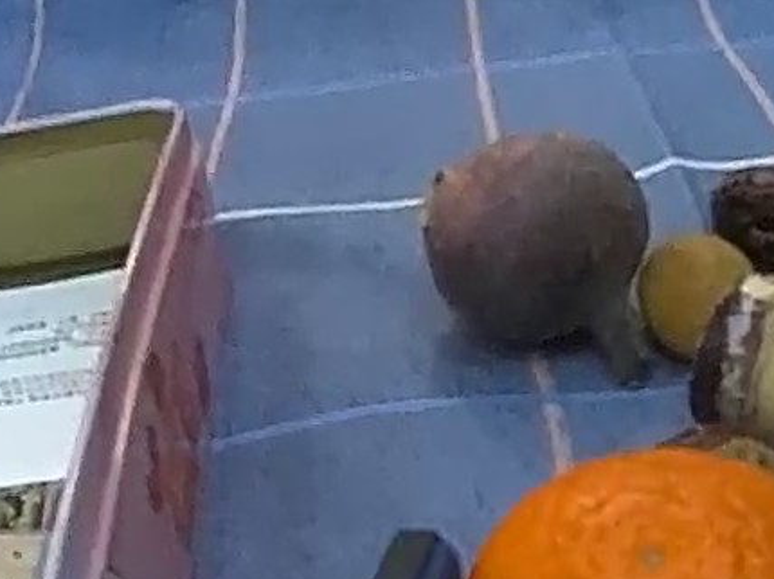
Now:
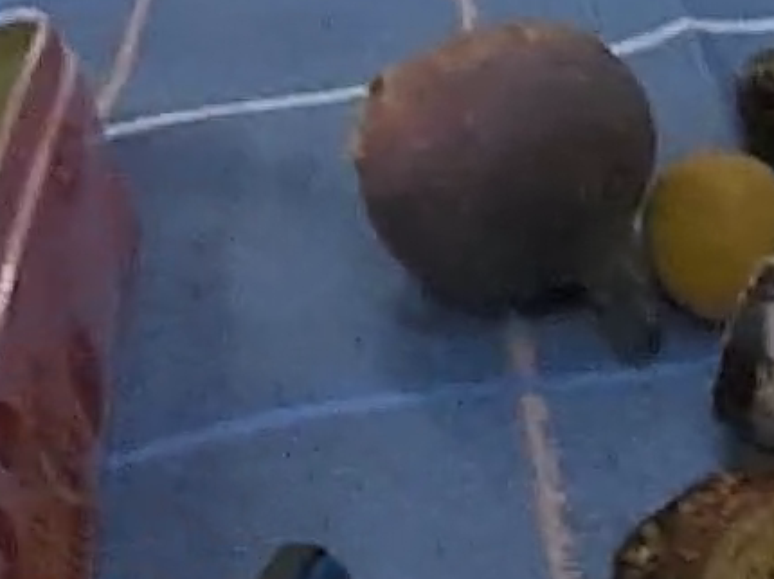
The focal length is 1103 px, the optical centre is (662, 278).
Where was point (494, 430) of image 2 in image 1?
[521, 425]
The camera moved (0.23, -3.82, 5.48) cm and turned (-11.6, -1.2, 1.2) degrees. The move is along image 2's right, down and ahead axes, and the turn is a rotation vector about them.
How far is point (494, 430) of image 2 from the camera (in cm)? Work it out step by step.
In image 1: (521, 425)
Lens distortion: small
Without the rotation = (521, 425) rotated by (11.6, 1.2, -1.2) degrees = (546, 203)
Disparity in y = 203 - 430 = -227 px
Pixels from centre = 203 - 278 = -75 px
Depth = (focal length * move down - pixels from centre * move ahead) / disparity = (1103 * (-3.82) - (-75) * 5.48) / (-227) = (-4213.46 - (-411)) / (-227) = -3802.46 / (-227) = 16.8 cm
